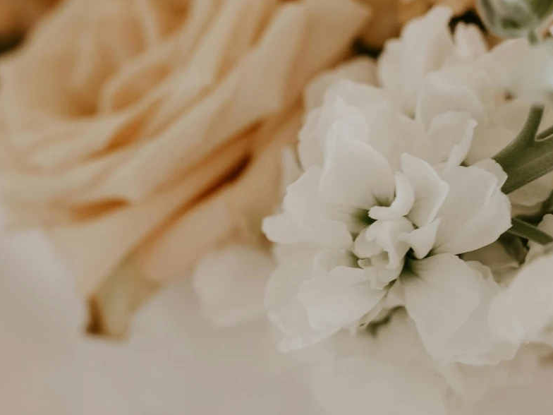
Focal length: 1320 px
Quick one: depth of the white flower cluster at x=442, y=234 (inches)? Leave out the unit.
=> 8.5
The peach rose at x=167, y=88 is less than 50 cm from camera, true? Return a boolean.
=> True
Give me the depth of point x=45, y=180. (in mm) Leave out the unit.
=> 282
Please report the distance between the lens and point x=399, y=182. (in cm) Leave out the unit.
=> 21.0
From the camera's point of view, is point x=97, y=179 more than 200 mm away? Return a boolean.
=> True
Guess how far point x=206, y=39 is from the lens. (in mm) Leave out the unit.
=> 272
